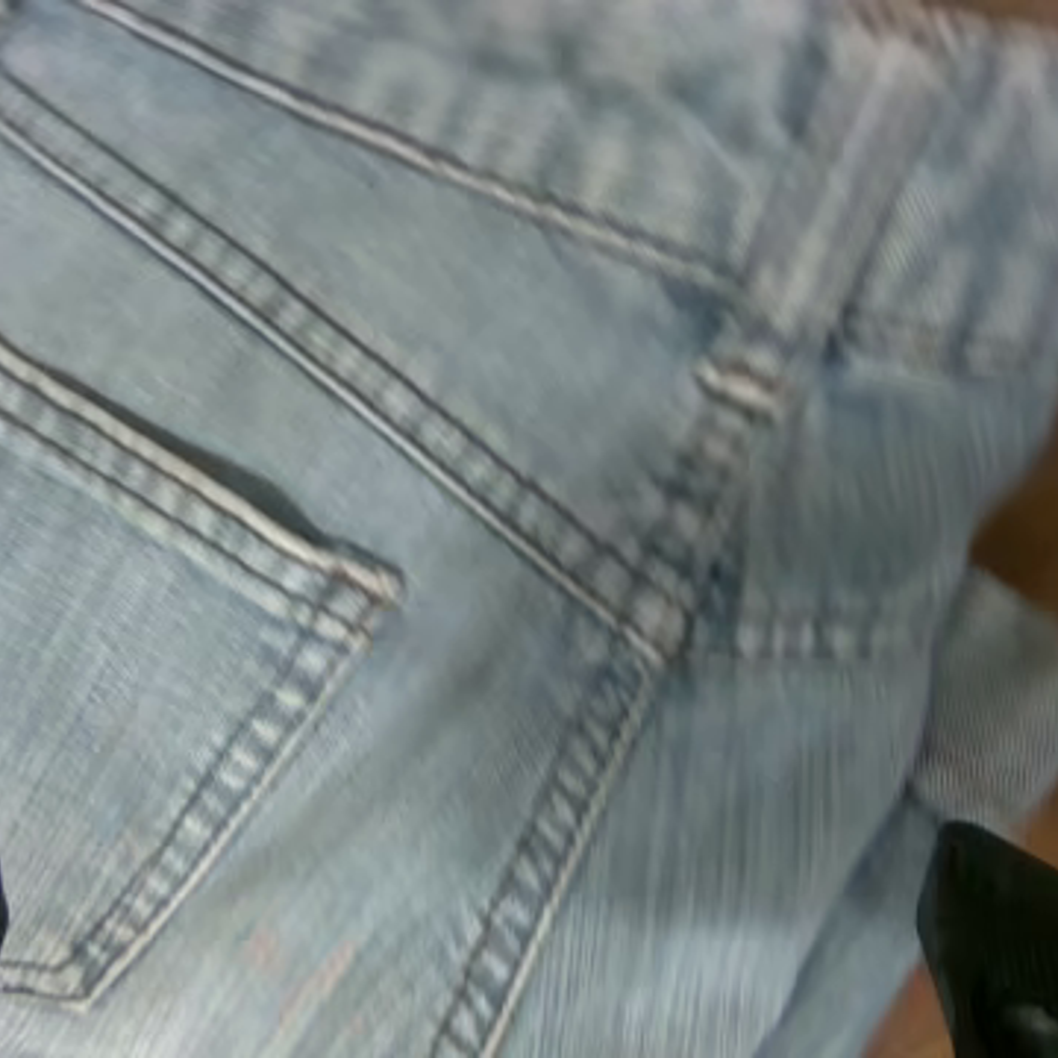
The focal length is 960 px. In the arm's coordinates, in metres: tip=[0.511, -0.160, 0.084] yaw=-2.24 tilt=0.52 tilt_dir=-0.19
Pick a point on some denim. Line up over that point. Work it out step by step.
Denim: pixel (365, 783)
Going straight down, the gripper lands at: (569, 727)
Error right in the image ≈ -0.038 m
Error up in the image ≈ -0.013 m
Image right, in the arm's axes = (cos(yaw), sin(yaw)) = (cos(-2.24), sin(-2.24)) = (-0.620, -0.784)
Image up, in the arm's axes = (-sin(yaw), cos(yaw)) = (0.784, -0.620)
Move = error right × image right + error up × image up = -0.038 × (-0.620, -0.784) + (-0.013) × (0.784, -0.620) = (0.013, 0.038) m
Target = tip + move = (0.511, -0.160) + (0.013, 0.038) = (0.524, -0.122) m
Distance to move = √(0.013² + 0.038²) = 0.040 m
Already lined up (within 0.02 m)? 0.040 ≥ 0.02, so no
